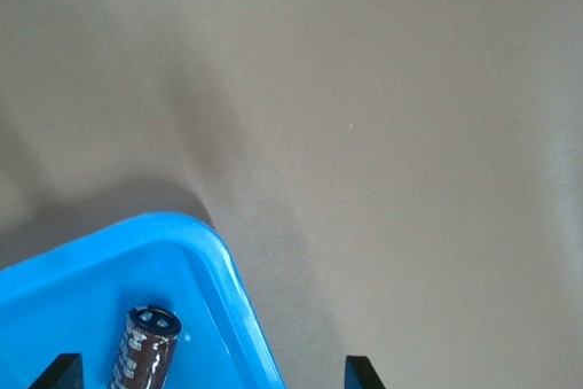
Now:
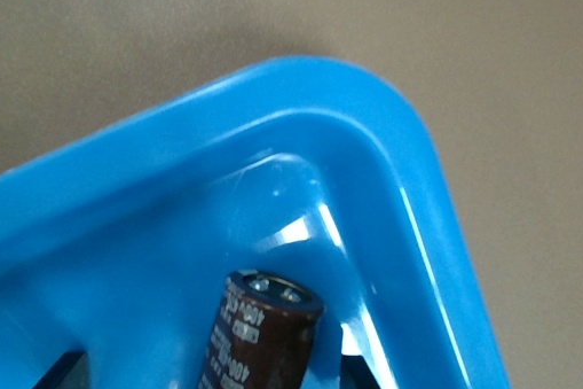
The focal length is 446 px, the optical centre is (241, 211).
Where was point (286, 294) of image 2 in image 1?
[159, 322]
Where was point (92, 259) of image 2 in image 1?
[51, 301]
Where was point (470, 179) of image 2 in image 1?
[270, 255]
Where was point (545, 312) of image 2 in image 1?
[317, 325]
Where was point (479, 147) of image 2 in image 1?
[275, 238]
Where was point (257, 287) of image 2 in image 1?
[144, 318]
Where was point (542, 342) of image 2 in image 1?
[316, 342]
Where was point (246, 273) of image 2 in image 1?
[140, 309]
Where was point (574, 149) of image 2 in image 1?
[329, 238]
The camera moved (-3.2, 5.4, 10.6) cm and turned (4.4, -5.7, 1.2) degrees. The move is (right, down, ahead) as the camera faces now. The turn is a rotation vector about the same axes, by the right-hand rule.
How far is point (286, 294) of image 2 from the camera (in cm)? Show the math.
Same point in image 1: (159, 322)
Lens distortion: small
With the camera's turn undone = (159, 322) rotated by (-4.4, 5.7, -1.2) degrees = (206, 359)
Parallax in x = 206 − 286 = -80 px
Pixels from centre = 206 − 241 = -35 px
Depth = (focal length × move right − pixels from centre × move ahead) ÷ parallax = (446 × (-3.2) − (-35) × 10.6) ÷ (-80) = (-1427.2 − (-371)) ÷ (-80) = -1056.2 ÷ (-80) = 13.2 cm
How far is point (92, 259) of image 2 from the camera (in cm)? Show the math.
Same point in image 1: (51, 301)
Lens distortion: small
With the camera's turn undone = (51, 301) rotated by (-4.4, 5.7, -1.2) degrees = (101, 337)
Parallax in y = 337 − 259 = 78 px
Pixels from centre = 337 − 211 = 126 px
Depth = (focal length × move down − pixels from centre × move ahead) ÷ parallax = (446 × 5.4 − 126 × 10.6) ÷ 78 = (2408.4 − 1335.6) ÷ 78 = 1072.8 ÷ 78 = 13.8 cm
